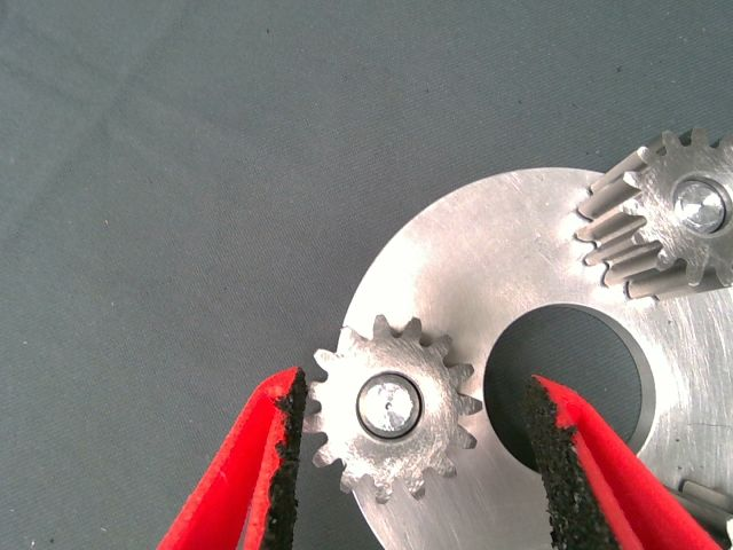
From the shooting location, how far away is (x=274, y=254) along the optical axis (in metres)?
0.141

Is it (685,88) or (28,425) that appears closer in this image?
(28,425)

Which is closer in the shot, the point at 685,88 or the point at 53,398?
the point at 53,398

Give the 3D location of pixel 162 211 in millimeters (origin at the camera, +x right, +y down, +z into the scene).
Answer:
(-68, -22, 142)

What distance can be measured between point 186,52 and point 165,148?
3.6cm

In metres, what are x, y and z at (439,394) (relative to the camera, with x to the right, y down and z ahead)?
(0.015, 0.027, 0.104)

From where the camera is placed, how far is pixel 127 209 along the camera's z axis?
0.142 meters

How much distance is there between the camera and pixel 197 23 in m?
0.153

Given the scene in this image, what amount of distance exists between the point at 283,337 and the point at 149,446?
0.165 feet

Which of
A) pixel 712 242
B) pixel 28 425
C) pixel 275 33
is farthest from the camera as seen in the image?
pixel 275 33

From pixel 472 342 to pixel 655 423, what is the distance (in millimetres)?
58

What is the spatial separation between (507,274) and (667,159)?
0.050 m

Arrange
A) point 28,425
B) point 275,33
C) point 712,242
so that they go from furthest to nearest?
point 275,33, point 28,425, point 712,242

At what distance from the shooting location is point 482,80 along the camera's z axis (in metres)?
0.152

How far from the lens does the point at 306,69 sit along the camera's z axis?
15.1 centimetres

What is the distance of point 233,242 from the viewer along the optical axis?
0.141 meters

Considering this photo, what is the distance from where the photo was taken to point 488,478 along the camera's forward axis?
125mm

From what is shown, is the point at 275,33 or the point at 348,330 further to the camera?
the point at 275,33

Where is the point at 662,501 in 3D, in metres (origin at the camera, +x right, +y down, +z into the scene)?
(0.041, 0.031, 0.062)

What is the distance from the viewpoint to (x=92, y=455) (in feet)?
0.425

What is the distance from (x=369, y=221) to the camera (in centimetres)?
14.3

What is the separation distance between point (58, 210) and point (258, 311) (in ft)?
0.239

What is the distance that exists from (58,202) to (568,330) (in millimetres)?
167
